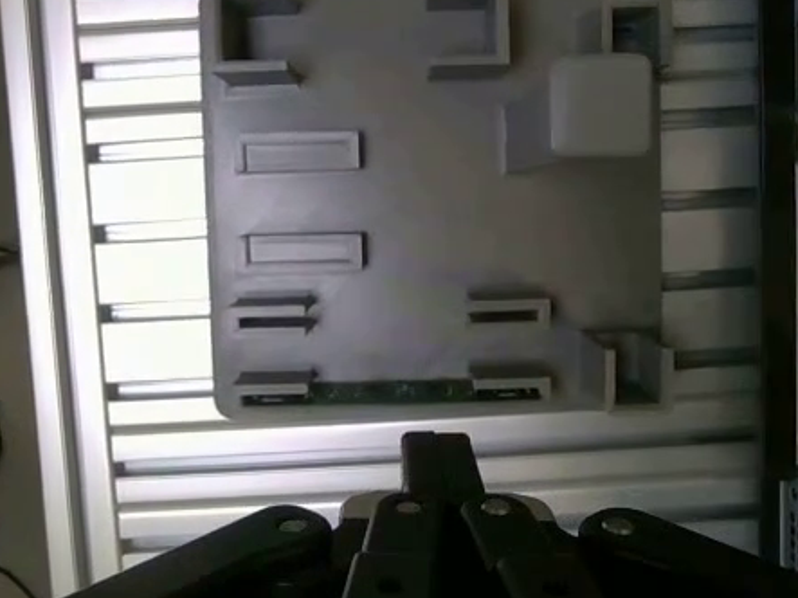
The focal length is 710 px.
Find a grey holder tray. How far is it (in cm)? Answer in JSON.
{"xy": [433, 148], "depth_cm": 33.5}
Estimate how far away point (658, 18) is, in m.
0.299
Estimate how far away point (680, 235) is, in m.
0.345
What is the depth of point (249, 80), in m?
0.317
